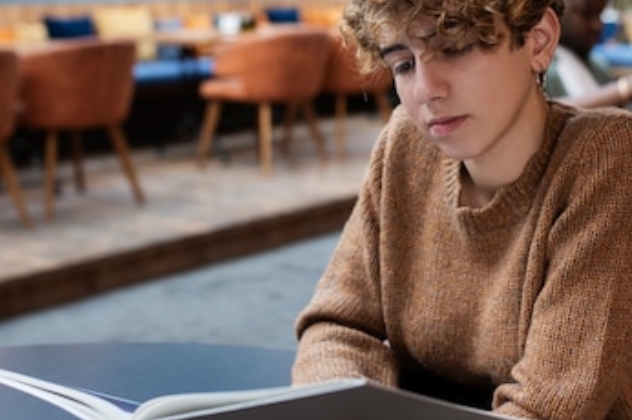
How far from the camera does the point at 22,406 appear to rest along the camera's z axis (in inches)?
45.3

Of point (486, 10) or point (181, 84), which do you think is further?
point (181, 84)

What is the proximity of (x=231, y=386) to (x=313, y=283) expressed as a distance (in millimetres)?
3406

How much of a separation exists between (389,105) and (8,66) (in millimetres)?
4570

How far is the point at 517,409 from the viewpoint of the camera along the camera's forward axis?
96 centimetres

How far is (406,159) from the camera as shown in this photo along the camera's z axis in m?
1.22

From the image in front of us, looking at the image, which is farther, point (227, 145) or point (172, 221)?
point (227, 145)

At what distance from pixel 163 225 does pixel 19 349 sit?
3.67 meters

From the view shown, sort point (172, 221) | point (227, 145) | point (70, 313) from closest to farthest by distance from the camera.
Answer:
point (70, 313)
point (172, 221)
point (227, 145)

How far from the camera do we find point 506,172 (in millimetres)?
1108

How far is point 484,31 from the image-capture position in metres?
1.01

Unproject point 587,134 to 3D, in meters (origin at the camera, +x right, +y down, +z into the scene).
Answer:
(0.27, -0.08, 1.06)

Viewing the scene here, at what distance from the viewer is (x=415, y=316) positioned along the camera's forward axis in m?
1.17

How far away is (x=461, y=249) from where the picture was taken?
1.14 metres

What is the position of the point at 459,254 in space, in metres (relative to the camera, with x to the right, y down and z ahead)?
(0.15, 0.05, 1.14)

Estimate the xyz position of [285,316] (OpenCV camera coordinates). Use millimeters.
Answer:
(-110, 397, 4079)

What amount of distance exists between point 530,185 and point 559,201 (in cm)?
5

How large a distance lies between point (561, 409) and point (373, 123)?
772cm

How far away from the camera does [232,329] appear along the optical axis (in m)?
3.92

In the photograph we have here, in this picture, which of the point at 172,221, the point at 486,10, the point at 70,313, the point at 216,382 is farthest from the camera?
the point at 172,221

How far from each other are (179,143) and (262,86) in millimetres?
1742

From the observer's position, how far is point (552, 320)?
3.25ft

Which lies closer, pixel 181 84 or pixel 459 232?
pixel 459 232
